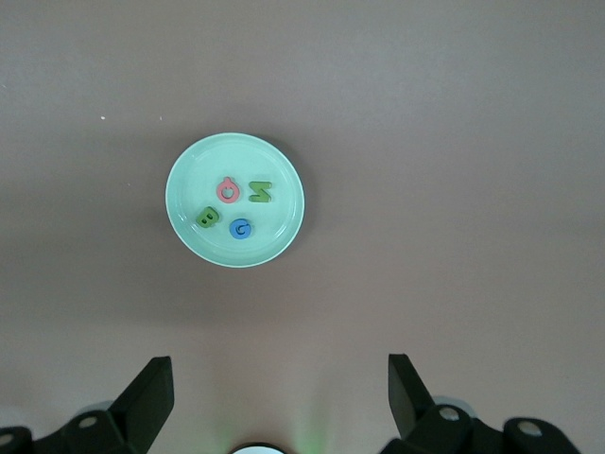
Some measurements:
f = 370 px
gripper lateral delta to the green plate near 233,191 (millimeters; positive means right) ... -89
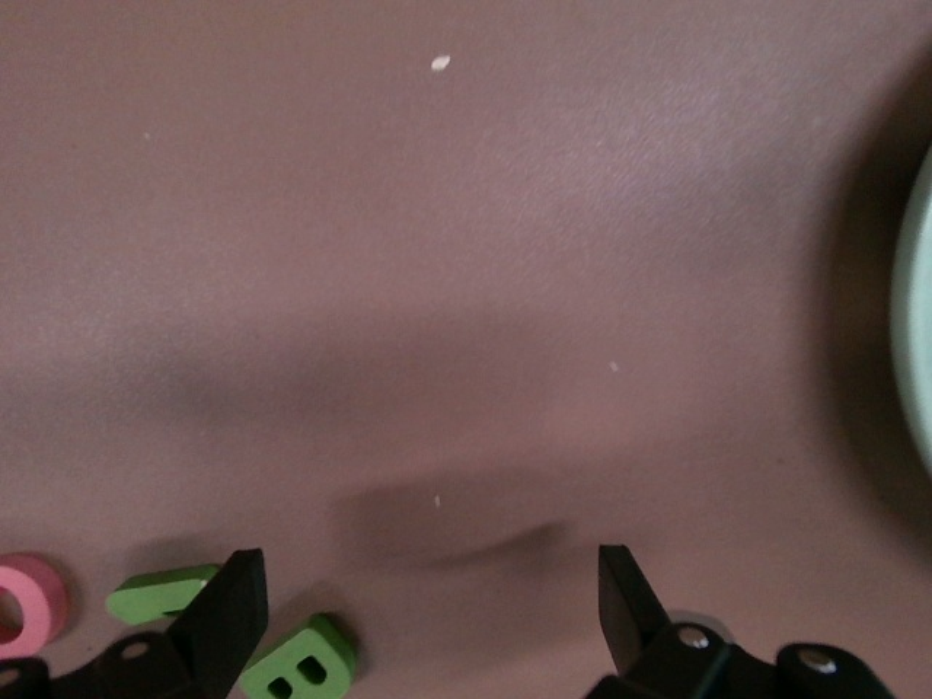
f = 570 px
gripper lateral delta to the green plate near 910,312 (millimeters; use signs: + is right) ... 117
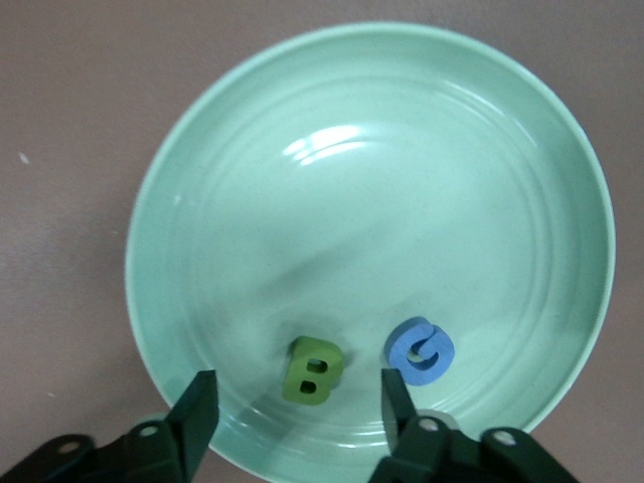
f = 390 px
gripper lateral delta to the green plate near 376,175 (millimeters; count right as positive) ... 33
